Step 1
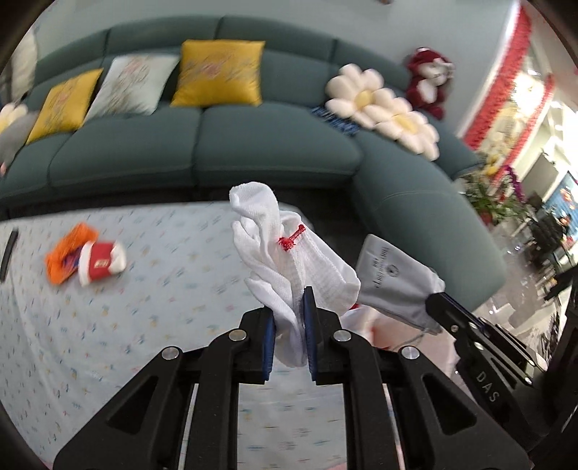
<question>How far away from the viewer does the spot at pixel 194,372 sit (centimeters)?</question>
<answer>Roughly 6 cm.</answer>
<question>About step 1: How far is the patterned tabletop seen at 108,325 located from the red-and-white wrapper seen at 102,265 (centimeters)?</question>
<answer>Best guess: 10 cm.</answer>
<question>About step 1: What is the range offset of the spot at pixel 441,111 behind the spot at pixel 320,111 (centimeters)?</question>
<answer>About 23 cm further away.</answer>
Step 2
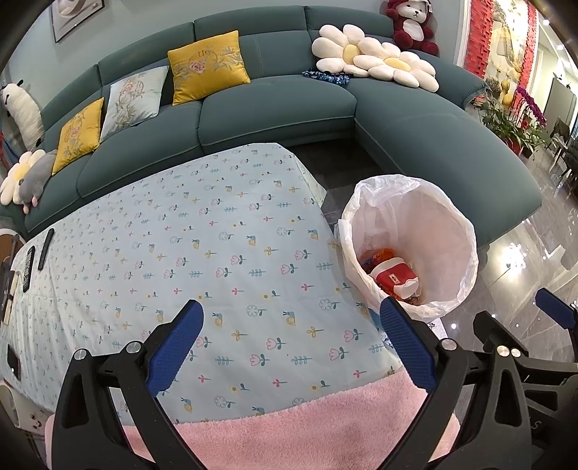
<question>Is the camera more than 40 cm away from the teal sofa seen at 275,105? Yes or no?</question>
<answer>yes</answer>
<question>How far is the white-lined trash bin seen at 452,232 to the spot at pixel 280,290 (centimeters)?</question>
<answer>That's roughly 33 cm.</answer>
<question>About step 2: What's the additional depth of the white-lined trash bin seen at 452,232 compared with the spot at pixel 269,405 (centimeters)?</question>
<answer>It's 13 cm deeper.</answer>
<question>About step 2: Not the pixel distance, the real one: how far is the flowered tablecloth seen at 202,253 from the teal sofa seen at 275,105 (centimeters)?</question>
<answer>Approximately 73 cm.</answer>
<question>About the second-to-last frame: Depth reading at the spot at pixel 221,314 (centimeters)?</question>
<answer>It's about 32 cm away.</answer>
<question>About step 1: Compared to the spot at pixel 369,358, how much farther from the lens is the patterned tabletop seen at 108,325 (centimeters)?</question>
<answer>Just about 18 cm.</answer>
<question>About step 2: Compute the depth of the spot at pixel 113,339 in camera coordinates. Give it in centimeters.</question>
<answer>About 25 cm from the camera.</answer>
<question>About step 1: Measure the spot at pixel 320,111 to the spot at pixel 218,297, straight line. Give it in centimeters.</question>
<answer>That's roughly 108 cm.</answer>
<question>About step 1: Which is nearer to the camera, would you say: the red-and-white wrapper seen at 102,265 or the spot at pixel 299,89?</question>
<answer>Going with the red-and-white wrapper seen at 102,265.</answer>
